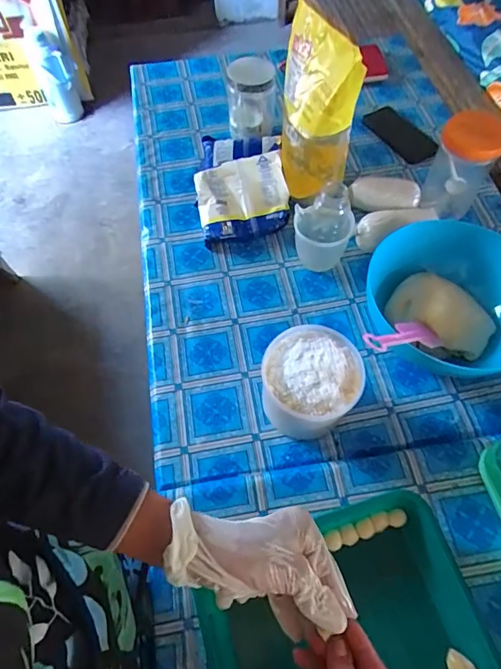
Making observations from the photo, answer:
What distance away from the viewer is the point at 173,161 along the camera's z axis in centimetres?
85.7

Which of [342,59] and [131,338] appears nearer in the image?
[342,59]

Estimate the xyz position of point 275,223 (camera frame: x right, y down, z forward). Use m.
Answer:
(0.043, -0.193, 0.740)

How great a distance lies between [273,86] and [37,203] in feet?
4.343

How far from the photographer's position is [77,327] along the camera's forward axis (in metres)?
1.350

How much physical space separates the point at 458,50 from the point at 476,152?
114.5cm

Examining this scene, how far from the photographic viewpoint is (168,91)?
3.207ft

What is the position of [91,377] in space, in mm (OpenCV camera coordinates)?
(-488, 131, 1307)

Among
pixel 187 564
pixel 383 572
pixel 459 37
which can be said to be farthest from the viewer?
pixel 459 37

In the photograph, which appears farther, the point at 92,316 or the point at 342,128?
the point at 92,316

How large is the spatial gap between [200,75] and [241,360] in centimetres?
71.0

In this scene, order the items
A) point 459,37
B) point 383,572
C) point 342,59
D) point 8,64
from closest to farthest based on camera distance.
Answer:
point 383,572, point 342,59, point 459,37, point 8,64

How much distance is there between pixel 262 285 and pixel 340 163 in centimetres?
25.6

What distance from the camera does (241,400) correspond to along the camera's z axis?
61.7 cm

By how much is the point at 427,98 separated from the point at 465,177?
295 millimetres

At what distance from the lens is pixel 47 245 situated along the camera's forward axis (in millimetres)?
1603

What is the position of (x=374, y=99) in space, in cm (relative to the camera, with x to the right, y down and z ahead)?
(27.2, -51.3, 93.1)

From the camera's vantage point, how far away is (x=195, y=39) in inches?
83.46

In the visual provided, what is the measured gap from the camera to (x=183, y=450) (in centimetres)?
58.2

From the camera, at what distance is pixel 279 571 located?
32.7cm

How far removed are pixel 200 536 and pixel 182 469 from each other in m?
0.250

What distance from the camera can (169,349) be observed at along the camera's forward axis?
654mm

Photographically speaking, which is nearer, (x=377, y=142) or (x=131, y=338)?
(x=377, y=142)
